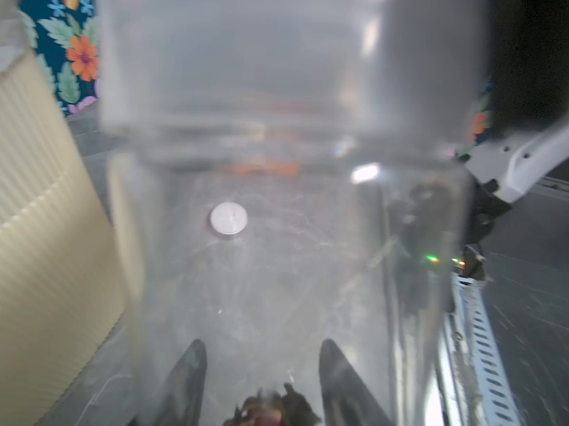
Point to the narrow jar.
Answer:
(287,257)

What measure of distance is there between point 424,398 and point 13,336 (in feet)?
1.35

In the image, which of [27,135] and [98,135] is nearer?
[27,135]

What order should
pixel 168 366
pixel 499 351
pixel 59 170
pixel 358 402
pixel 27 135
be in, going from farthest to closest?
pixel 499 351 > pixel 168 366 > pixel 59 170 > pixel 27 135 > pixel 358 402

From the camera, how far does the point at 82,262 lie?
0.678 feet

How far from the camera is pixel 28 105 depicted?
133 millimetres

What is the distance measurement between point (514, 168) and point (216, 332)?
15.17 inches

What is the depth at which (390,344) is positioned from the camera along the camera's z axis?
322mm

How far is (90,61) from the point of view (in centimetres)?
54.2

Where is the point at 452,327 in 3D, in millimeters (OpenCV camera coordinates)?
(240, 155, 362)

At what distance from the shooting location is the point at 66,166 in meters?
0.17

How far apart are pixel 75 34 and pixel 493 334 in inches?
37.06

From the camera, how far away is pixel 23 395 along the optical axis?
0.20 metres

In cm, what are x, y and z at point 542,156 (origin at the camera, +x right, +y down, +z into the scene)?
(26.5, -5.5, 26.9)

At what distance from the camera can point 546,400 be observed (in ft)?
1.06

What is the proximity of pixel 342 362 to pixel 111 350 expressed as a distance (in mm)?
272

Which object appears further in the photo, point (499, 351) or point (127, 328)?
point (499, 351)

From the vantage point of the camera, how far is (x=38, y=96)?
13.9 centimetres
